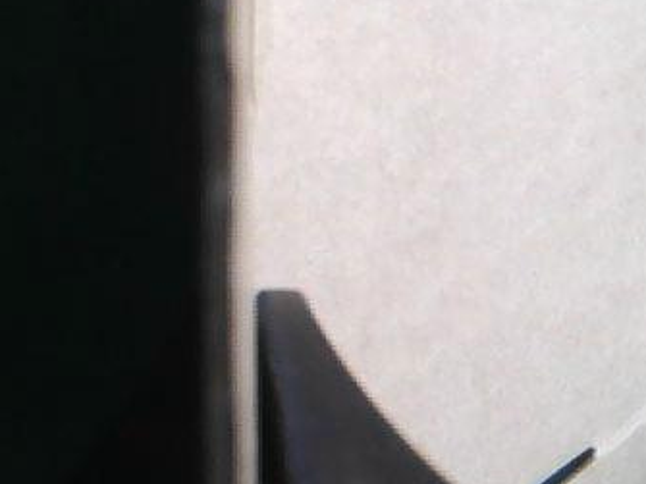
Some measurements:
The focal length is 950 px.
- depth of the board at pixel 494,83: 204 mm
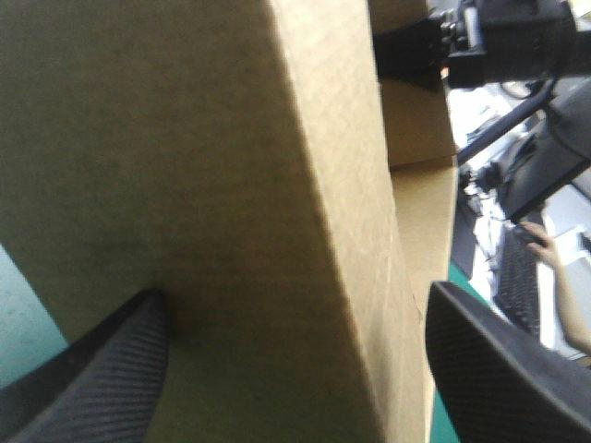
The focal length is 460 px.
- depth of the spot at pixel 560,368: 77 mm
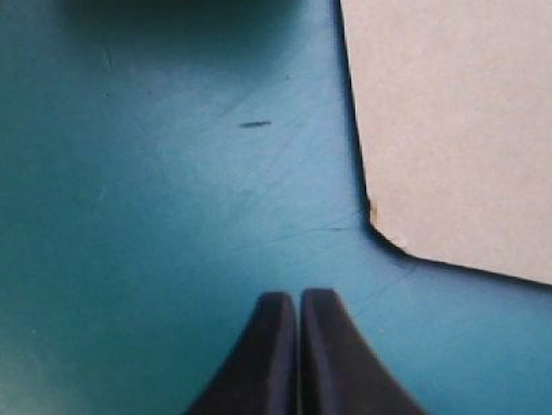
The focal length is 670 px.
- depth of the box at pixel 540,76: 214 mm
